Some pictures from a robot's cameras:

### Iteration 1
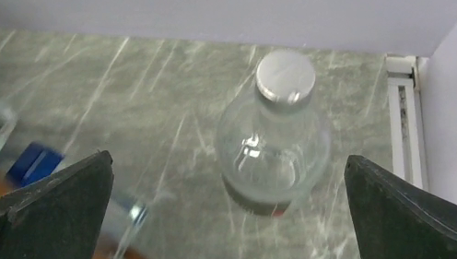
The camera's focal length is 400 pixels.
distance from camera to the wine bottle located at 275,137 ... 27.9 cm
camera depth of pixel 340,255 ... 40.9 cm
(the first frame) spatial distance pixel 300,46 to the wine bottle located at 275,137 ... 25.2 cm

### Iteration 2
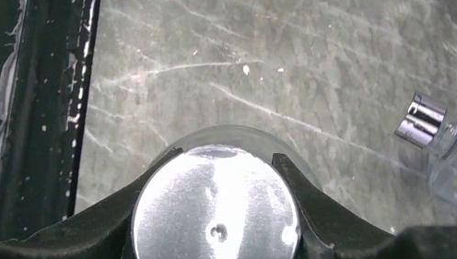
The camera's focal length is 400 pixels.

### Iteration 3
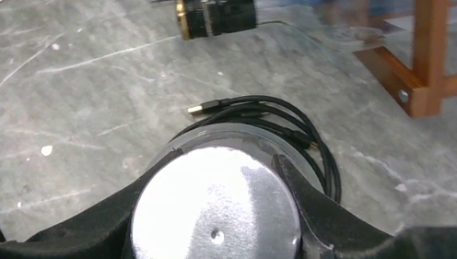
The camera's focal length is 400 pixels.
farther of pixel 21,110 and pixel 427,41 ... Pixel 21,110
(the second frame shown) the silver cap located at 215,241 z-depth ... 8.0 cm
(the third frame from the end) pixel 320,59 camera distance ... 49.0 cm

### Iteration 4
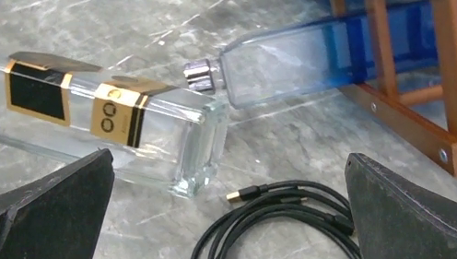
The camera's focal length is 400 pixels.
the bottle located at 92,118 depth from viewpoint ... 26.4 cm
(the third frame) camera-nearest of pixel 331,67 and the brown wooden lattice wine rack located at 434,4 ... The brown wooden lattice wine rack located at 434,4
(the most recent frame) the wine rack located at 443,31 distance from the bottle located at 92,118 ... 21.5 cm
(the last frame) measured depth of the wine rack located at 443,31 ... 20.2 cm
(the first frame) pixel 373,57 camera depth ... 48.8 cm
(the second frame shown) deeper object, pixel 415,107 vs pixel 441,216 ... Pixel 441,216
